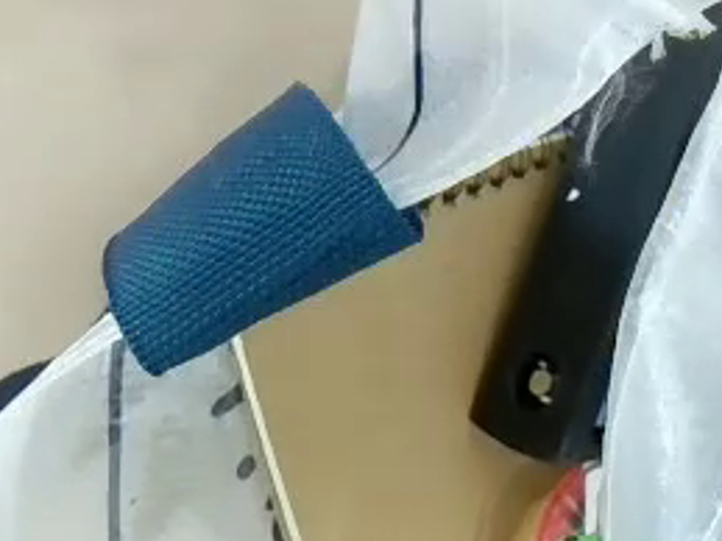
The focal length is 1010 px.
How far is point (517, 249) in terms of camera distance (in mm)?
252

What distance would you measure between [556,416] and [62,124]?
0.172 m

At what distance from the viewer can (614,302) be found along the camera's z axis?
237 mm

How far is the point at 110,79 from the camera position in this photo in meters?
0.297

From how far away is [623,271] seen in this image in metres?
0.237

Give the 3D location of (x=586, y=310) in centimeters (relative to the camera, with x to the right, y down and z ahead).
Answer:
(5.4, 0.9, 24.0)

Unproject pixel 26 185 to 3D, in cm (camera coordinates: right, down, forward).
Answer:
(-10.4, -2.8, 30.3)

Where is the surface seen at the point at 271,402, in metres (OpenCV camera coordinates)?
(-0.020, 0.028, 0.217)

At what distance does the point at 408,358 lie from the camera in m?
0.236

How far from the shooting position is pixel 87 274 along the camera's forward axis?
308mm

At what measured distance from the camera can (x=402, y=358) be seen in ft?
0.771

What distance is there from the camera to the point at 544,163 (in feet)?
0.835

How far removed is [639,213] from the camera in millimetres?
236

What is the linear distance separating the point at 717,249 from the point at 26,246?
236mm
